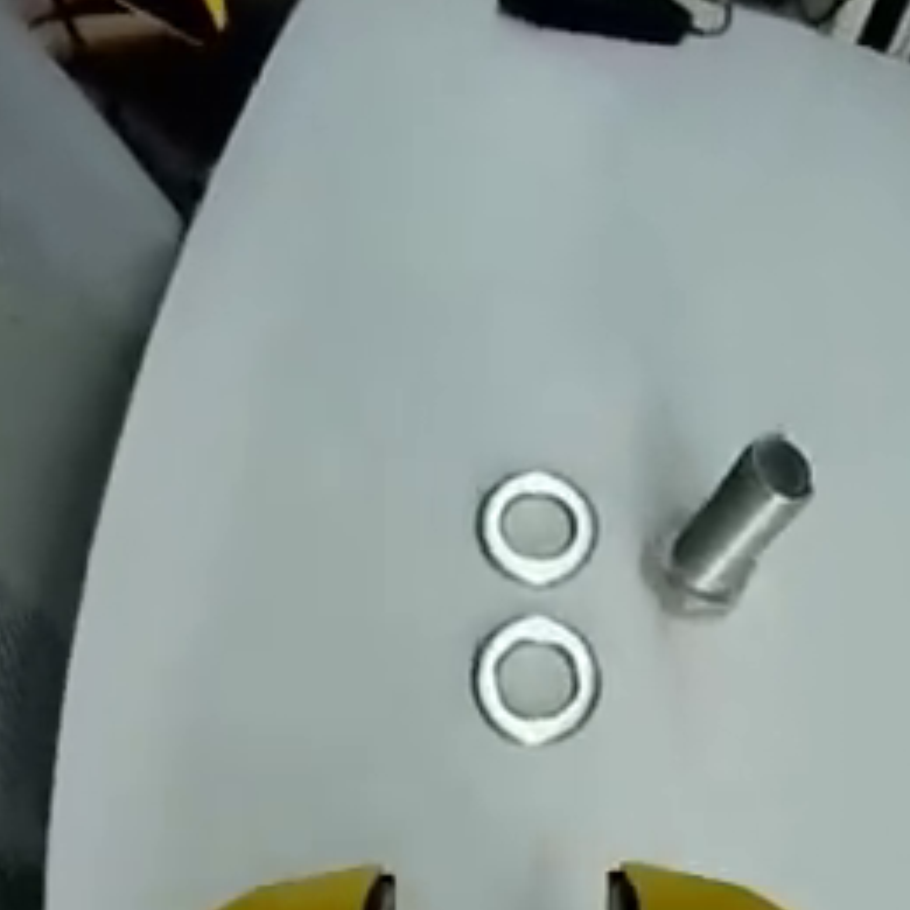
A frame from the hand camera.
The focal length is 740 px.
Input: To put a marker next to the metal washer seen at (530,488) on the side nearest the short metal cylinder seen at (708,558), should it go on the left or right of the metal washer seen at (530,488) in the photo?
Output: Right.
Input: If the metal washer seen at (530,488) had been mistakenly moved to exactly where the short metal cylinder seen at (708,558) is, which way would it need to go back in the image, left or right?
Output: Left.
